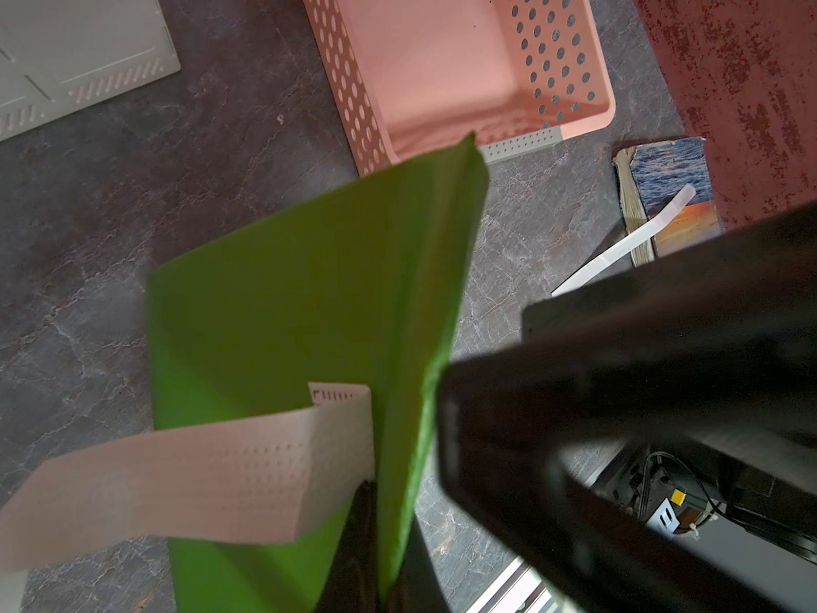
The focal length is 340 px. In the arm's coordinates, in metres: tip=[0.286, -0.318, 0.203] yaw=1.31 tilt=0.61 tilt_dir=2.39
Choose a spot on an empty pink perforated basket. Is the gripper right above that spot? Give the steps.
Empty pink perforated basket: pixel (452, 70)
Going straight down, the gripper lands at: (307, 385)
Offset right in the picture ≈ 0.132 m
Offset up in the picture ≈ 0.270 m
Picture right, in the arm's axes = (cos(yaw), sin(yaw)) = (cos(1.31), sin(1.31)) = (0.258, 0.966)
Picture up, in the arm's axes = (-sin(yaw), cos(yaw)) = (-0.966, 0.258)
Move = offset right × picture right + offset up × picture up = 0.132 × (0.258, 0.966) + 0.270 × (-0.966, 0.258) = (-0.227, 0.197) m
New position = tip + move = (0.286, -0.318) + (-0.227, 0.197) = (0.059, -0.121) m
Length of the move = √((-0.227)² + 0.197²) = 0.301 m
Lined up (within 0.02 m)? 0.301 ≥ 0.02, so no
